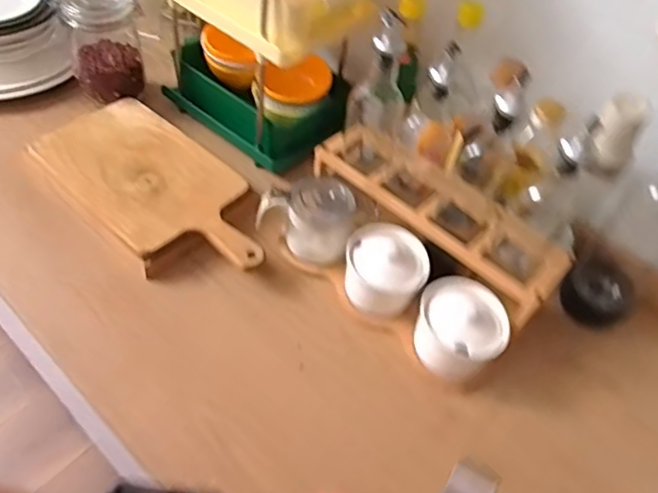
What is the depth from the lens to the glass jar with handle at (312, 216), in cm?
70.9
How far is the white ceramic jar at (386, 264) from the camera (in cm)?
66.9
